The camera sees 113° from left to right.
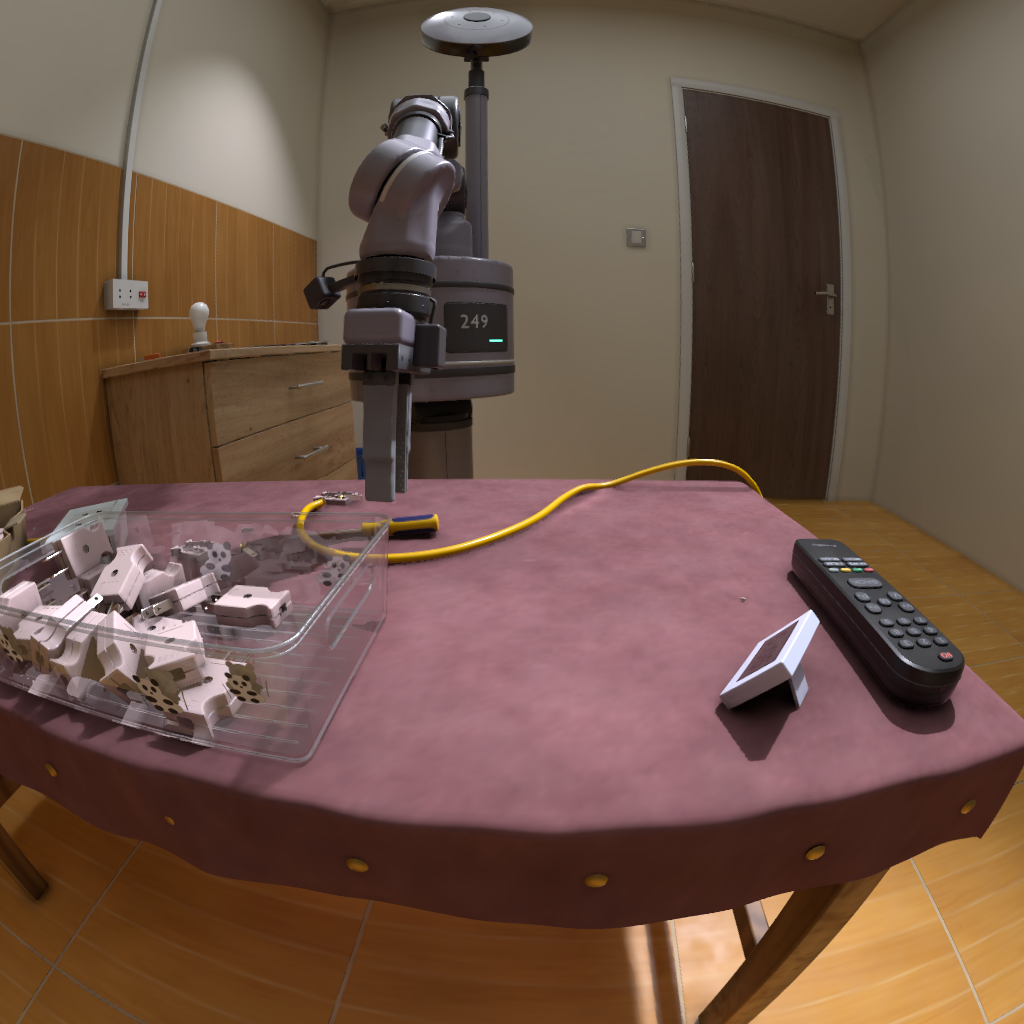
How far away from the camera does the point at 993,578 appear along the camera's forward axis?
1356 millimetres

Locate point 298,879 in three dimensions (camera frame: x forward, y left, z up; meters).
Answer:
(0.185, 0.099, -0.170)

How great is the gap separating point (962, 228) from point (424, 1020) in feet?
9.178

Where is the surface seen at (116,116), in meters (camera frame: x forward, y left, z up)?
(0.759, 0.986, 0.986)

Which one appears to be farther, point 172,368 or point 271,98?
point 271,98

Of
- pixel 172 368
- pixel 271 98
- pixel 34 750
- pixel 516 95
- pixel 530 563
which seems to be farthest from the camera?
pixel 516 95

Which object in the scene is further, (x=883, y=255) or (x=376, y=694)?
(x=883, y=255)

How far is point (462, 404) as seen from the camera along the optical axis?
1060 millimetres

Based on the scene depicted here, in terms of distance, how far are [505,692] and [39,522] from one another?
2.248 feet

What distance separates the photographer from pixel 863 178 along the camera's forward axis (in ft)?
5.932

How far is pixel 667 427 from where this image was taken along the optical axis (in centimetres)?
227.7

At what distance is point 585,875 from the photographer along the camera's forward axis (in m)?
0.170

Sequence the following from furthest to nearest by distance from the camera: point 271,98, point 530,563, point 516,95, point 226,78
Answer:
point 516,95
point 271,98
point 226,78
point 530,563

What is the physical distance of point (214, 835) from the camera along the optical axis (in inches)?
7.11

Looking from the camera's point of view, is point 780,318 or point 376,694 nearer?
point 376,694

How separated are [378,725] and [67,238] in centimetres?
127.1

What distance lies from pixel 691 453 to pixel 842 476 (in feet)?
2.816

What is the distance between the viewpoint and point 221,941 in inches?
17.56

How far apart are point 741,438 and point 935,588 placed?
45.75 inches

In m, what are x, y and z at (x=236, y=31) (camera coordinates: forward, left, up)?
(1.082, 0.966, 1.684)

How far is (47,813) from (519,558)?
38.91 inches

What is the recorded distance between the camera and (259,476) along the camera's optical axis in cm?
117.9

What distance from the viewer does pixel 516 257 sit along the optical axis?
2084 millimetres
